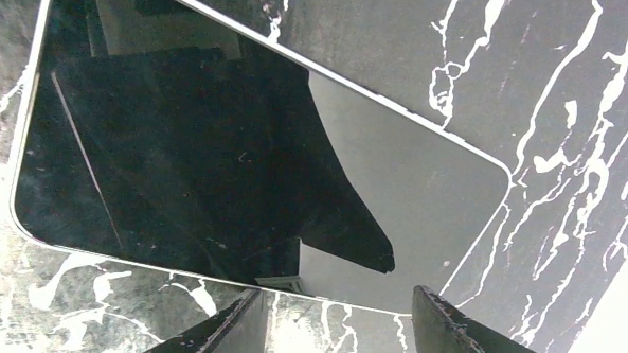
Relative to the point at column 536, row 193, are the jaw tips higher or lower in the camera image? lower
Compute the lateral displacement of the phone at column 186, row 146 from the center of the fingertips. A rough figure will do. left by 4 cm
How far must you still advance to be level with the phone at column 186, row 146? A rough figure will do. ~1 cm
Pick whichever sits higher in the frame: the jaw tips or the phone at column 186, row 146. the phone at column 186, row 146
